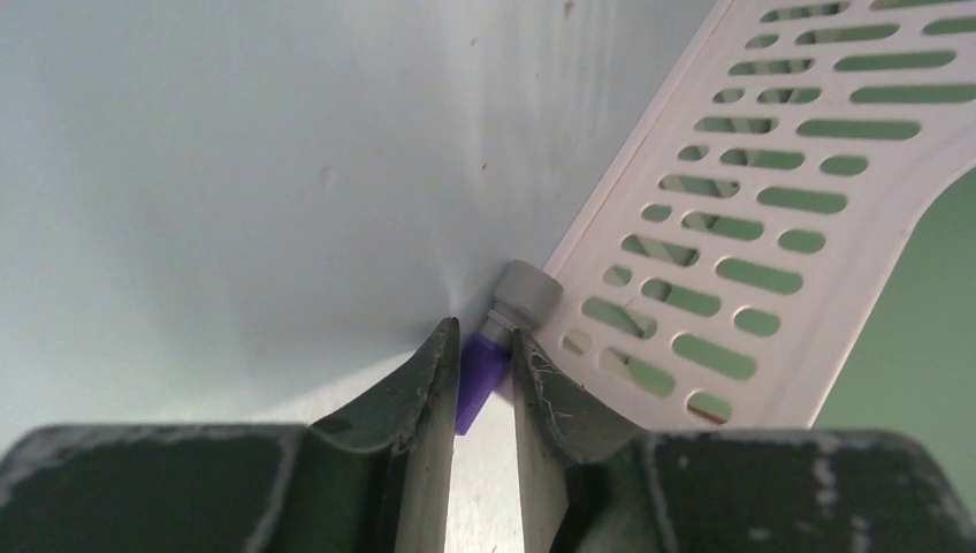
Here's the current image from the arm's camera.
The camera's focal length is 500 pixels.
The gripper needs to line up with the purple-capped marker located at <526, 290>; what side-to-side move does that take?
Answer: Best guess: 0.5 inches to the right.
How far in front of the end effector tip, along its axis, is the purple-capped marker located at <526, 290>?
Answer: Around 0.5 inches forward.
